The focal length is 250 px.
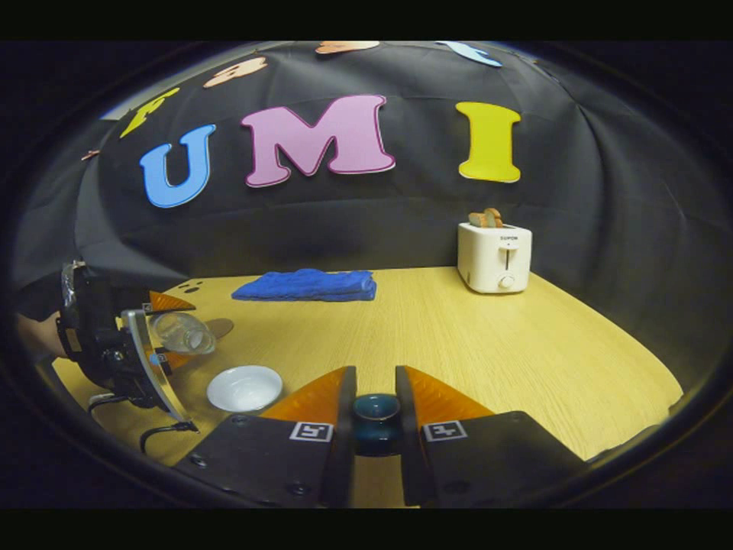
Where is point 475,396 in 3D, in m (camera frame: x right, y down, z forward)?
(0.117, 0.149, 0.214)

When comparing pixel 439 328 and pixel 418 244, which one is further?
pixel 418 244

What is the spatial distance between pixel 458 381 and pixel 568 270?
0.696 meters

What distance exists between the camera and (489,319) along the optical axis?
0.374 meters

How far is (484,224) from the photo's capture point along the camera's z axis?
18.89 inches

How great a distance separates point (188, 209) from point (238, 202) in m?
0.195

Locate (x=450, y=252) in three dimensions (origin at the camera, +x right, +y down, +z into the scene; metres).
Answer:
(0.235, -0.073, 0.656)

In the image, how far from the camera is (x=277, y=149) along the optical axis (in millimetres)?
527

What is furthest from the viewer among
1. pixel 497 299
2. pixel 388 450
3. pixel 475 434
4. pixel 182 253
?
pixel 182 253

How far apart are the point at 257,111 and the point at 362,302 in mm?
648

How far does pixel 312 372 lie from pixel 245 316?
0.264 m

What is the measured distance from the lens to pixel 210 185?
1.830ft

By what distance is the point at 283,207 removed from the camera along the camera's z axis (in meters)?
0.600

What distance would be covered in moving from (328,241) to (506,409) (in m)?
0.584

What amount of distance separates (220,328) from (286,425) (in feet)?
1.485

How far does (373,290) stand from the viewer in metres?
0.548

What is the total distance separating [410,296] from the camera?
512mm

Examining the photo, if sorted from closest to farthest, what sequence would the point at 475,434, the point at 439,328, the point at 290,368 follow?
the point at 475,434
the point at 290,368
the point at 439,328

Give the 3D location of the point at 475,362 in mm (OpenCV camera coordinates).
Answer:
(141, 128, 275)

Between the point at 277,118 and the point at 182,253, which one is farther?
the point at 182,253

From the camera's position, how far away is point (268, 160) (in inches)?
21.14

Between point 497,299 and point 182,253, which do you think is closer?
point 497,299

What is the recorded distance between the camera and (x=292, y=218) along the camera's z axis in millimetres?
615
